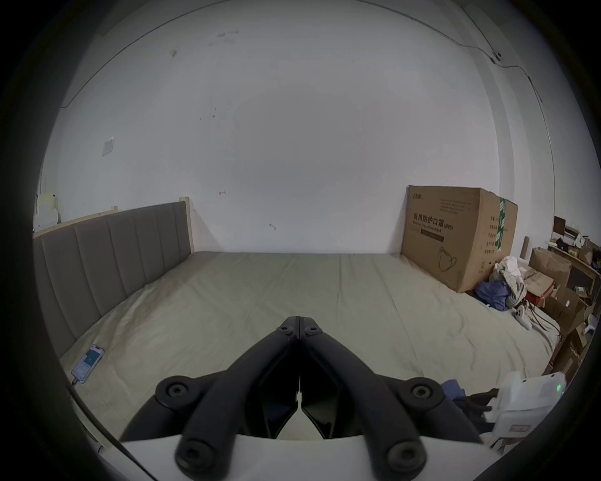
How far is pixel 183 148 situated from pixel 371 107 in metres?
1.324

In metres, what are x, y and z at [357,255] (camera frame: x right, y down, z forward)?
(0.373, 0.091, 1.121)

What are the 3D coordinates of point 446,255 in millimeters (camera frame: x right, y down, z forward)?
(759, 73, 721)

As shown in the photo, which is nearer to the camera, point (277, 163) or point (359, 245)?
point (277, 163)

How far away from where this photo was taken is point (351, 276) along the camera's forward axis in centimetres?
81.4

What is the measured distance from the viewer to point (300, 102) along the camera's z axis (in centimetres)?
91.6

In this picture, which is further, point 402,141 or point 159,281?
point 402,141

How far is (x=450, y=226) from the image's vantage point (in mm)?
694

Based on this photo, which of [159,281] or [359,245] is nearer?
[159,281]

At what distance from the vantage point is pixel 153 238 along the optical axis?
0.698m

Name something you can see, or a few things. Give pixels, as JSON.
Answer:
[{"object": "phone", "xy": [88, 359]}]

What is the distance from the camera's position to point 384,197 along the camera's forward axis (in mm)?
1096

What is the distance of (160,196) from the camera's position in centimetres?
103.2

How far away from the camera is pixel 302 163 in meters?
1.030

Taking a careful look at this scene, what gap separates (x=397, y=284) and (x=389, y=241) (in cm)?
53.1

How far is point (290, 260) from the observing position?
1014 mm

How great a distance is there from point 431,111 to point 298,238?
1.493 metres

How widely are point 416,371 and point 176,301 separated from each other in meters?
0.797
